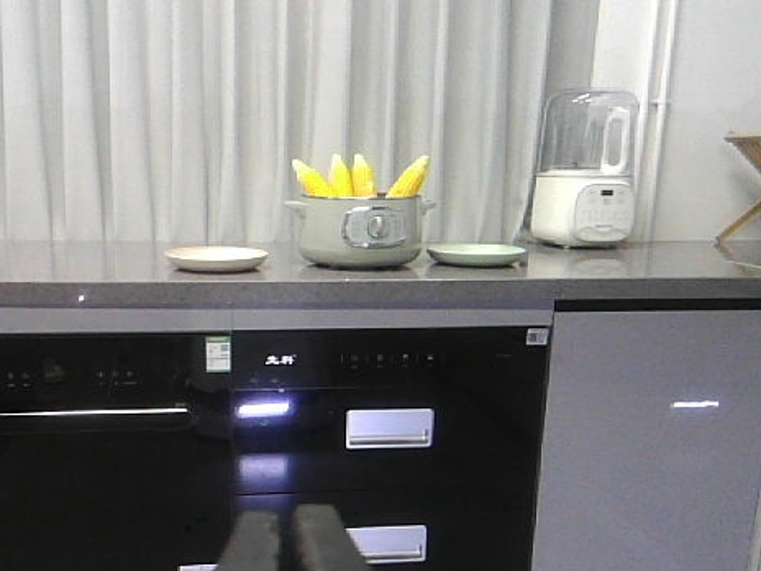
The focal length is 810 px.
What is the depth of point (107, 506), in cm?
146.2
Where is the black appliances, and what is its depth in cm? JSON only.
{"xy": [71, 476], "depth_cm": 143.8}
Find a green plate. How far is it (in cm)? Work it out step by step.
Location: (476, 255)
Edges: (428, 254), (525, 254)
Apparent span = 525 - 428 = 97 px
True span ≈ 18.5 cm
Distance = focal length × true span / apparent span = 810 × 18.5 / 97 = 154.5 cm
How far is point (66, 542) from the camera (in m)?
1.468
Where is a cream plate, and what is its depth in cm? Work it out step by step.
Location: (215, 258)
Edges: (168, 260), (264, 260)
Apparent span = 264 - 168 = 96 px
True span ≈ 17.6 cm
Distance = focal length × true span / apparent span = 810 × 17.6 / 96 = 148.5 cm
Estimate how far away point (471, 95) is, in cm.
199.6
